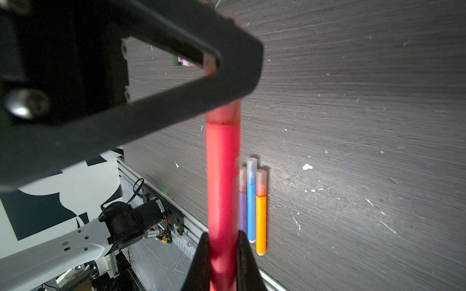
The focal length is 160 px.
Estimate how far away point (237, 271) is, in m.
0.073
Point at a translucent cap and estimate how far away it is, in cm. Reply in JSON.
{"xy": [251, 163], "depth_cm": 24.5}
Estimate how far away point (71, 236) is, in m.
0.306
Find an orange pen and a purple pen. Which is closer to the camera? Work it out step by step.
Orange pen: pixel (261, 174), depth ≈ 23.4 cm
Purple pen: pixel (245, 203), depth ≈ 26.3 cm
Depths: 23.4 < 26.3
Answer: orange pen
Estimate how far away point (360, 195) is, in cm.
17.2
